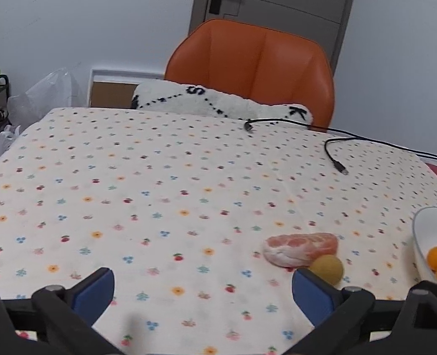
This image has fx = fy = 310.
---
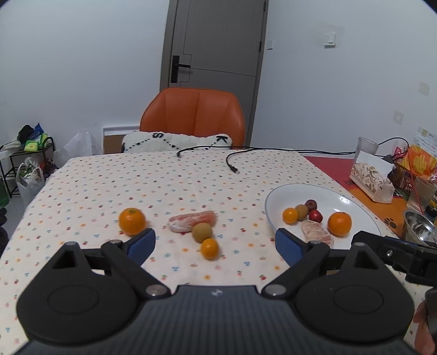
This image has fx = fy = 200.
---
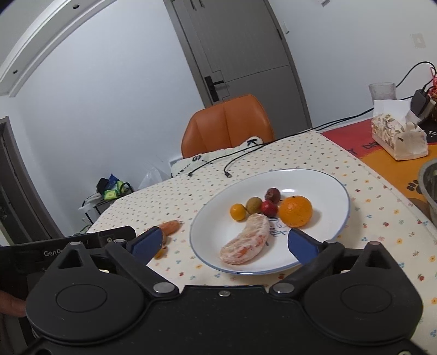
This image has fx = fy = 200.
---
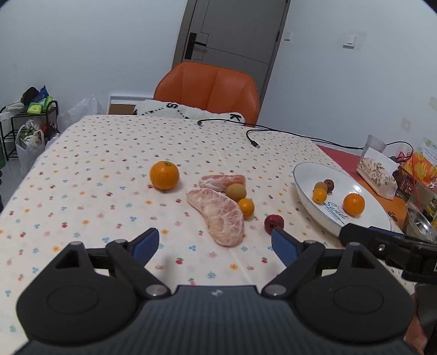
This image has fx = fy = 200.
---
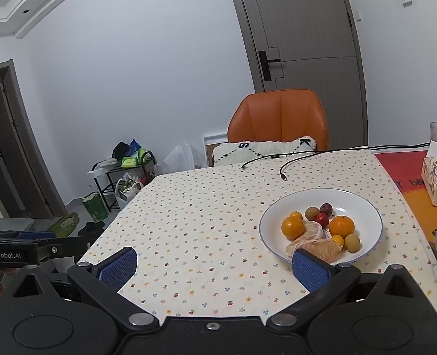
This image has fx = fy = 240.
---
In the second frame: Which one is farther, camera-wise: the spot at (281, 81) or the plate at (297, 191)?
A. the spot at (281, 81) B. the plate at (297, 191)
A. the spot at (281, 81)
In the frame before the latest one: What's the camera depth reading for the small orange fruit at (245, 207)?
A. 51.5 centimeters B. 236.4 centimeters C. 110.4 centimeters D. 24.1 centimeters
D. 24.1 centimeters
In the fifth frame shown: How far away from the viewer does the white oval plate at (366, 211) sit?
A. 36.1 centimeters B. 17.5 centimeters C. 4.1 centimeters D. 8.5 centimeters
A. 36.1 centimeters
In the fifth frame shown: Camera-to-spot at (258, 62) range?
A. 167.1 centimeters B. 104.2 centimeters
A. 167.1 centimeters
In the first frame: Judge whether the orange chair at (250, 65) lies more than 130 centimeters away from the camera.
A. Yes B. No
B. No
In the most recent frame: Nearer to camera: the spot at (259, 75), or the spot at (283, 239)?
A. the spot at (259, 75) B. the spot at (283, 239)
B. the spot at (283, 239)
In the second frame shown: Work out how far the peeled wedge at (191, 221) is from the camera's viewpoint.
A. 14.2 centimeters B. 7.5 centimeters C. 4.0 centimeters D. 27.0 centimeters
D. 27.0 centimeters
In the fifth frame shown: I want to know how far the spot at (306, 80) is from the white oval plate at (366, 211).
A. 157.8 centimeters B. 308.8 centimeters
A. 157.8 centimeters
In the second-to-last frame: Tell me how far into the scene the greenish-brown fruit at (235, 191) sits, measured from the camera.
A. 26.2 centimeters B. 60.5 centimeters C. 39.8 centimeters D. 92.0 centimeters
A. 26.2 centimeters
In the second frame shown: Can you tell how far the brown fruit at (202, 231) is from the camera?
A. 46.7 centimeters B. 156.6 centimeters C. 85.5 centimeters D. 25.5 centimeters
D. 25.5 centimeters
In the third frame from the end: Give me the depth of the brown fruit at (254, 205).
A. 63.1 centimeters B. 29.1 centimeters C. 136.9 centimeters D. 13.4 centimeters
B. 29.1 centimeters
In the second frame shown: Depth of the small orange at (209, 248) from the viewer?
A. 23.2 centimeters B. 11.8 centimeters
A. 23.2 centimeters
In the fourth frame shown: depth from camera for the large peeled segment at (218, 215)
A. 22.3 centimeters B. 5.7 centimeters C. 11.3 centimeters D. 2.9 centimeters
A. 22.3 centimeters
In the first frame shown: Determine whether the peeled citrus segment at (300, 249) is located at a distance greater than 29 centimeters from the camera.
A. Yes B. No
B. No
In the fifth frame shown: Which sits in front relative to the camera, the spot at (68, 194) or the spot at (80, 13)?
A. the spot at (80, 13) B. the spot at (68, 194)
A. the spot at (80, 13)
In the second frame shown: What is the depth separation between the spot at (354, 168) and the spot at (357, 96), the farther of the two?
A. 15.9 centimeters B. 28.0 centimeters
B. 28.0 centimeters
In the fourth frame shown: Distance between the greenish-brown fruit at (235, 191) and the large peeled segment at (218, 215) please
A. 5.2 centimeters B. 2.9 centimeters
A. 5.2 centimeters
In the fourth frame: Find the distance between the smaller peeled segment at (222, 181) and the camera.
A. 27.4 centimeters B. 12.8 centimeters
A. 27.4 centimeters
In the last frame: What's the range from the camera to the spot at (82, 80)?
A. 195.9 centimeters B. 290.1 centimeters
A. 195.9 centimeters
